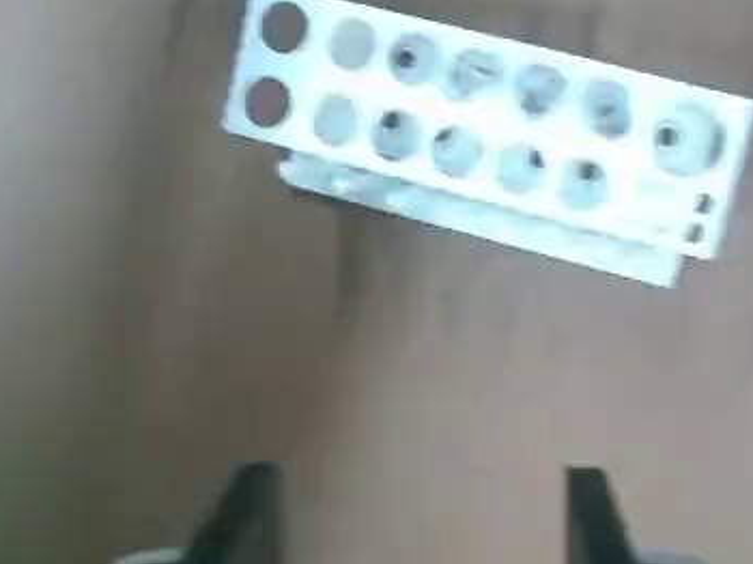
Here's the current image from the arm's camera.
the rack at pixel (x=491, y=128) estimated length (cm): 22.6
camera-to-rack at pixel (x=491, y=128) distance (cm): 36.0
